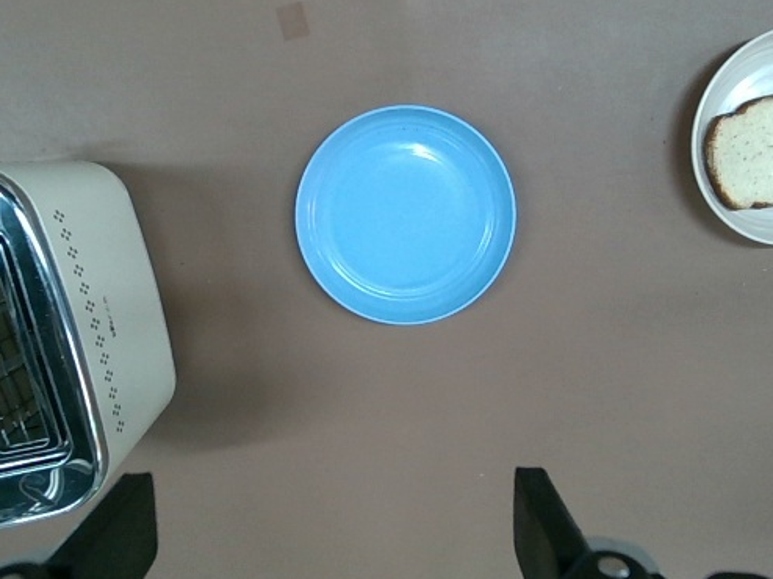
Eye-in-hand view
| the blue plate camera distance | 56.1cm |
| the blue plate physical width | 19.9cm |
| depth reading for the toaster | 38.7cm |
